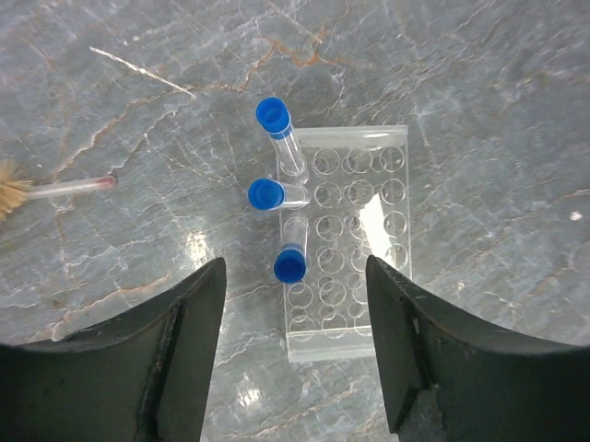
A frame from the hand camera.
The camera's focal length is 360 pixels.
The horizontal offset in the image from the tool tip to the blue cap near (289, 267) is 0.3 cm left.
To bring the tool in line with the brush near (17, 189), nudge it left.
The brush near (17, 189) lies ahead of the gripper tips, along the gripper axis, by 6.5 cm.
